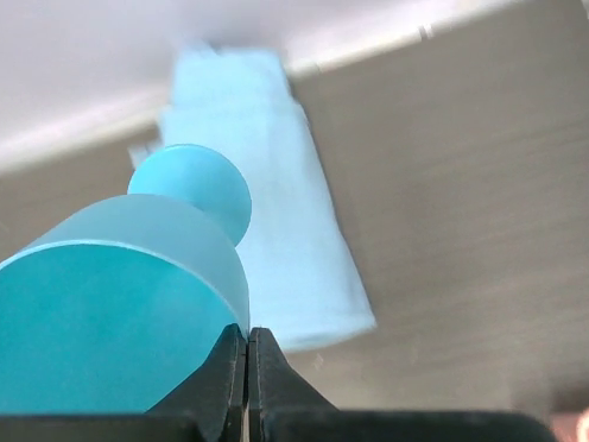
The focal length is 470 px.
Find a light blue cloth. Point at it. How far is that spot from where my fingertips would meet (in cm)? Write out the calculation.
Where the fingertips would meet: pixel (246, 337), depth ~ 14.9 cm
Light blue cloth: pixel (234, 108), depth ~ 45.2 cm
Forward = object depth - fingertip depth = 45.2 - 14.9 = 30.3 cm
Right of the fingertips ~ -1.6 cm
Down from the fingertips ~ -18.5 cm
Distance = sqrt(forward**2 + right**2 + down**2) = sqrt(30.3**2 + (-1.6)**2 + (-18.5)**2) = 35.5 cm
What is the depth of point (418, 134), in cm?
47.7
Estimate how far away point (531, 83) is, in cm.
45.9
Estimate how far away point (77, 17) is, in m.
0.427
